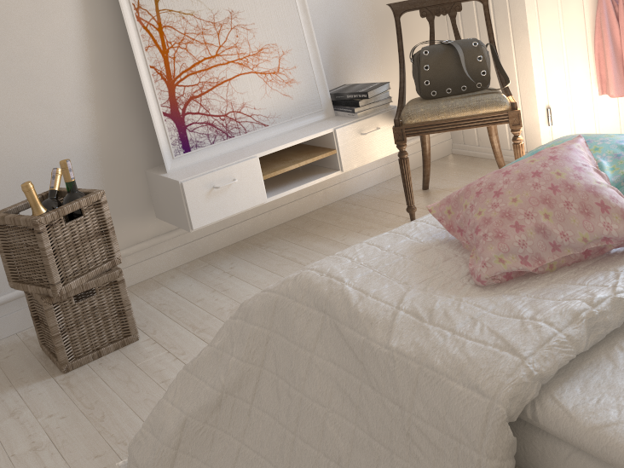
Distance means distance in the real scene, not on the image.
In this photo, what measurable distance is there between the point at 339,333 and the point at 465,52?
1.96 meters

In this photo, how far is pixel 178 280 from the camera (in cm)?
312

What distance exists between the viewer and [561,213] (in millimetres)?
1433

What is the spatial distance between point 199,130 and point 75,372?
106cm

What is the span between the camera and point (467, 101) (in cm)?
306

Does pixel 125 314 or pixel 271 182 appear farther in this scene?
pixel 271 182

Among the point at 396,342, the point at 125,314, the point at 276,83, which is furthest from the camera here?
the point at 276,83

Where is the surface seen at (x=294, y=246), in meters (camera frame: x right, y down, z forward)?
(-0.07, 0.05, 3.22)

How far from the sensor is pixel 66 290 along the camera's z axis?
246 cm

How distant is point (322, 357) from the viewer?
5.00 feet

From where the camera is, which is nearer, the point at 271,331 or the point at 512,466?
the point at 512,466

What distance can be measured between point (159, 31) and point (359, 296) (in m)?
1.83

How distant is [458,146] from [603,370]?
2.96 m

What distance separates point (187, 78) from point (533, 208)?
189cm

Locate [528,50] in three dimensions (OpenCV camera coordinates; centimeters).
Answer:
(101, -85, 343)

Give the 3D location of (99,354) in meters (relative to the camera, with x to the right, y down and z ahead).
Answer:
(-0.71, 0.40, 2.59)

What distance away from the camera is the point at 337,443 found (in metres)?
1.45

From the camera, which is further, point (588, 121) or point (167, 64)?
point (588, 121)

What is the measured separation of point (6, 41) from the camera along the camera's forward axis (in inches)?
105

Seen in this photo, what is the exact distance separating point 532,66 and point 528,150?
430 millimetres

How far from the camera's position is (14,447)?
2.19 meters

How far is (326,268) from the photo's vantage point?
5.37 ft

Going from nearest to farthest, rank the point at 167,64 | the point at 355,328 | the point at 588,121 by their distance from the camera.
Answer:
the point at 355,328, the point at 167,64, the point at 588,121
